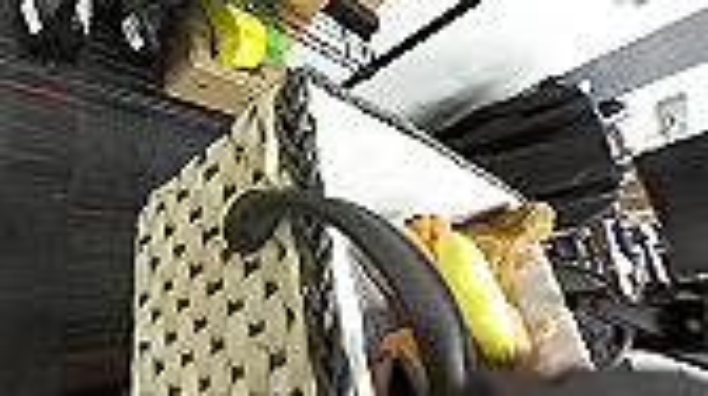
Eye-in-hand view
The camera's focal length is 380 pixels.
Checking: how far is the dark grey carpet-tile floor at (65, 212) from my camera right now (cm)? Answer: Close to 76.4 cm.
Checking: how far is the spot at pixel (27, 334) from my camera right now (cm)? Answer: Close to 66.7 cm.
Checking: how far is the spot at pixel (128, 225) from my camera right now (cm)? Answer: Close to 84.9 cm.
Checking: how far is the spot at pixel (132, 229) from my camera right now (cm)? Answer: Close to 85.6 cm.
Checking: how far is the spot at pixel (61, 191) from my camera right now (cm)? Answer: Close to 77.0 cm.
